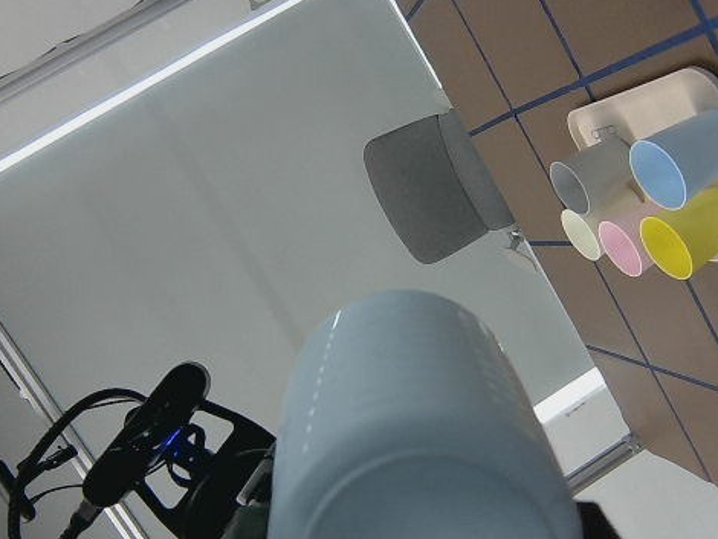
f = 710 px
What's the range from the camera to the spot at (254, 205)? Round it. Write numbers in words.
two hundred twenty centimetres

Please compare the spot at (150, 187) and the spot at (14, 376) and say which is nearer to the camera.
the spot at (14, 376)

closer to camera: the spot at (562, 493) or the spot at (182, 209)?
the spot at (562, 493)

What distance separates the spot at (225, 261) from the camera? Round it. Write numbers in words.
two hundred twenty-one centimetres

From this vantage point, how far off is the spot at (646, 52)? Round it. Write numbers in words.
seventy-three centimetres

